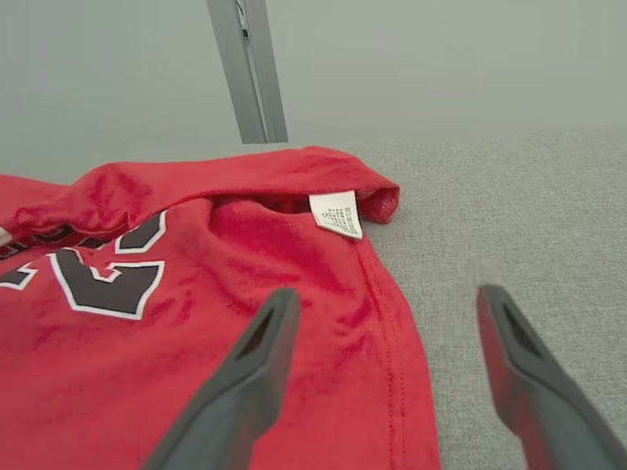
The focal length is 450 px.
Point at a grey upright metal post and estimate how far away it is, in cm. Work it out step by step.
Location: (240, 40)
Edge pixels: (218, 46), (270, 37)
Apparent size = sqrt((270 - 218)^2 + (46 - 37)^2) = 53 px
Real size ≈ 7.6 cm
Distance from the camera = focal length * real size / apparent size = 450 * 7.6 / 53 = 64.5 cm
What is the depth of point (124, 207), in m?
0.271
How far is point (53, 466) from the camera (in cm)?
16.6
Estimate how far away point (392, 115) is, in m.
0.696
